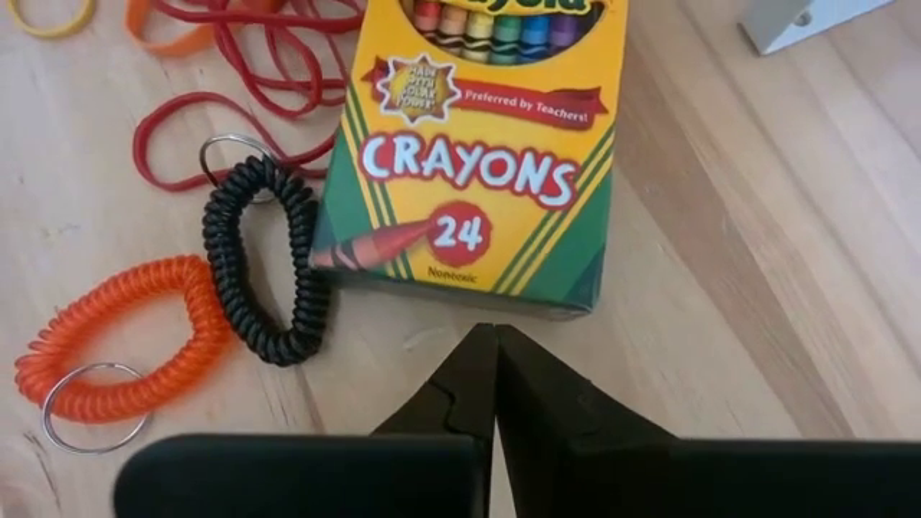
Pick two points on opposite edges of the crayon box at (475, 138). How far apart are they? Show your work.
True size ≈ 7.0 cm
Endpoints: (343, 117), (612, 160)
Size in the image = √((612 - 343)² + (160 - 117)²) = 272 px
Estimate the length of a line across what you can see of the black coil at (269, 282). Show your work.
True size ≈ 6.3 cm
Endpoints: (250, 157), (282, 366)
Size in the image = √((282 - 250)² + (366 - 157)²) = 211 px
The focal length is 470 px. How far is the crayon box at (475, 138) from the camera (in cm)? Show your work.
Distance = focal length × true size / size in the image = 470 × 7.0 / 272 = 12.1 cm
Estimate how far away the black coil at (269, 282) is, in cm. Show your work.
Distance = focal length × true size / size in the image = 470 × 6.3 / 211 = 14.0 cm
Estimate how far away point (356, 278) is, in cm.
12.6
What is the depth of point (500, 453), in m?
0.13
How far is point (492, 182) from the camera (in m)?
0.12
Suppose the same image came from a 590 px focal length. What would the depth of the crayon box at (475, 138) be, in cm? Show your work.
Distance = focal length × true size / size in the image = 590 × 7.0 / 272 = 15.2 cm
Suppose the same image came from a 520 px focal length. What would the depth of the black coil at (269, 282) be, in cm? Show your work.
Distance = focal length × true size / size in the image = 520 × 6.3 / 211 = 15.5 cm
